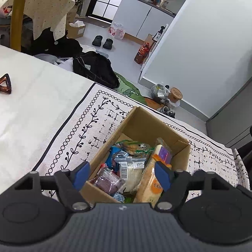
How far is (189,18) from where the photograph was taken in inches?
32.29

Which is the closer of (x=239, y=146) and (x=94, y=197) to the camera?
(x=94, y=197)

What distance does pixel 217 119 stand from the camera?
131.8 cm

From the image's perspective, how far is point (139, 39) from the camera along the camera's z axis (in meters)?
2.028

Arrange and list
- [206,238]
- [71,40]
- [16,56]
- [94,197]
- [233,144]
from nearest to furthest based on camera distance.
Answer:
[206,238]
[94,197]
[16,56]
[233,144]
[71,40]

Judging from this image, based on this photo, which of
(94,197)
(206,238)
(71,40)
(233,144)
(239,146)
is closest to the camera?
(206,238)

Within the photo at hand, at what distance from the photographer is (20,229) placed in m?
0.034

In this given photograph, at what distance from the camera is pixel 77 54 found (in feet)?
3.682

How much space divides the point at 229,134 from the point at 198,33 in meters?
0.921

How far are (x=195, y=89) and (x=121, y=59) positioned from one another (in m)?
0.866

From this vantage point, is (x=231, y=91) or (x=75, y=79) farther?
(x=231, y=91)

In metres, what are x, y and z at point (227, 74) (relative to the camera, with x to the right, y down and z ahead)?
(0.949, -0.481, 1.041)

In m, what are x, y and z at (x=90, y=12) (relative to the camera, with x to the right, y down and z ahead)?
(-0.698, -2.294, 2.159)

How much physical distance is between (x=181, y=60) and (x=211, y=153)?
0.981 m

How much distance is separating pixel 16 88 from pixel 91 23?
2.494 meters

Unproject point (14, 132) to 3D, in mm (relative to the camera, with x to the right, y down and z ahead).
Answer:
(-238, 13, 241)

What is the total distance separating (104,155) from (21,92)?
0.926 feet

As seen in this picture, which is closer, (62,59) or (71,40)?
(62,59)

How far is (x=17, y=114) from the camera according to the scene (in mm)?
267

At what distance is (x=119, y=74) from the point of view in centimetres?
131.2

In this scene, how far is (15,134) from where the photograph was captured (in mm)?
240

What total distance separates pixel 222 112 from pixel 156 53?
90.8 centimetres

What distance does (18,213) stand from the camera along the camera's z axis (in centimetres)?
4.2
